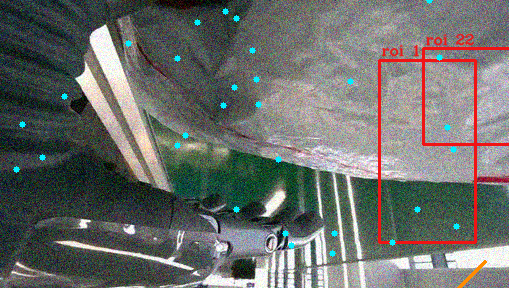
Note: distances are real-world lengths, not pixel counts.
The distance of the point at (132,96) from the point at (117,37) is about 5 cm.
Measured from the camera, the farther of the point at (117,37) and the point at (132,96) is the point at (132,96).
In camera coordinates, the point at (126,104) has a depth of 20 cm.
